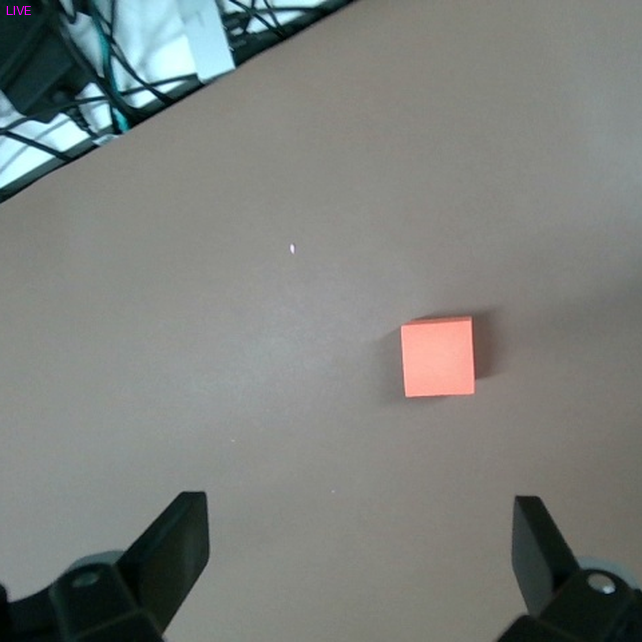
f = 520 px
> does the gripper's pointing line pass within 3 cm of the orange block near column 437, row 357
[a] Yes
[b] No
[b]
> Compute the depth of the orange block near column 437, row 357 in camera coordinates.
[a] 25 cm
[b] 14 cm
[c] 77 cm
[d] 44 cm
[d]
